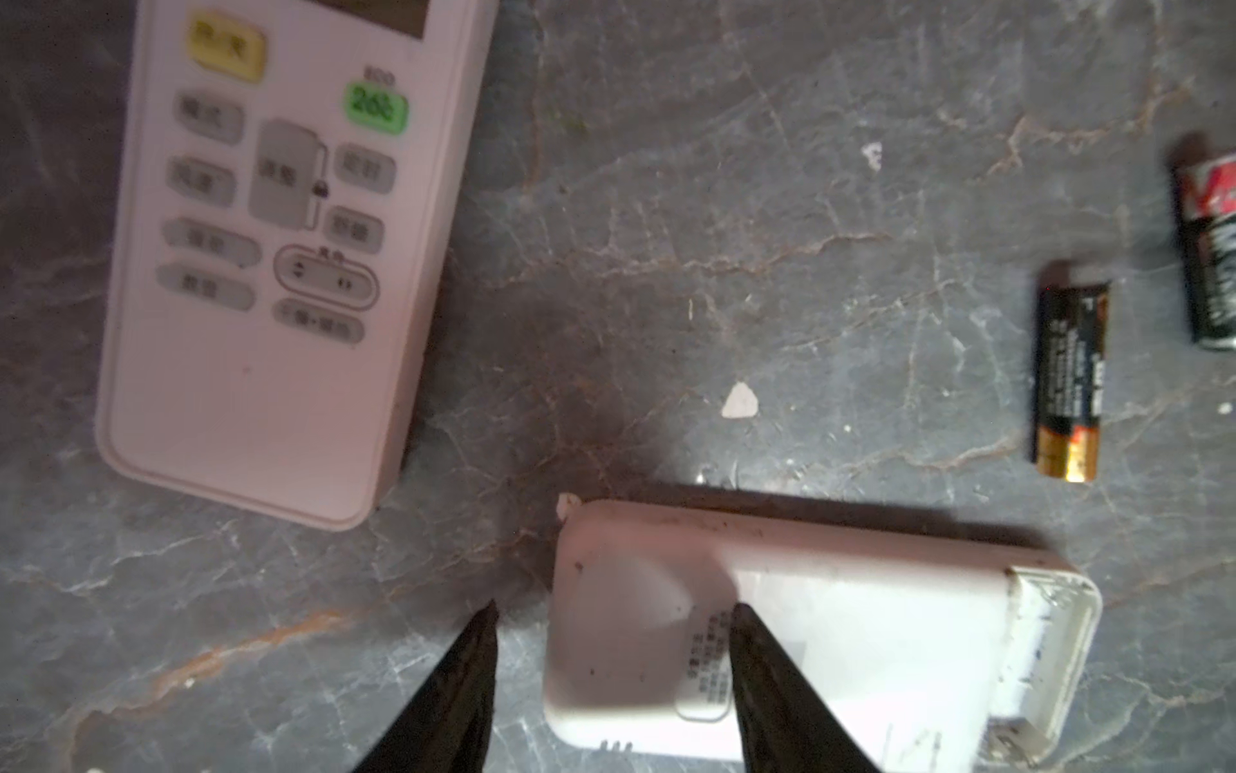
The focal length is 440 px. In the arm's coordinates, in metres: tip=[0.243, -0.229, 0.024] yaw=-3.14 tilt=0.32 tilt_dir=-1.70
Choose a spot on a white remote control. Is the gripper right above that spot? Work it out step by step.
White remote control: at (302, 108)
Spot straight below the gripper: (609, 629)
Gap right in the picture ≈ -0.054 m
Gap up in the picture ≈ 0.098 m
Picture right, in the arm's axes = (cos(yaw), sin(yaw)) = (cos(-3.14), sin(-3.14)) = (-1.000, -0.002)
Picture up, in the arm's axes = (-sin(yaw), cos(yaw)) = (0.002, -1.000)
Move = gap right · picture right + gap up · picture up = -0.054 · (-1.000, -0.002) + 0.098 · (0.002, -1.000) = (0.054, -0.098) m
Goal = tip + move = (0.243, -0.229) + (0.054, -0.098) = (0.297, -0.327) m
Distance to move = √(0.054² + (-0.098)²) = 0.112 m
Lined up (within 0.02 m)? 0.112 ≥ 0.02, so no
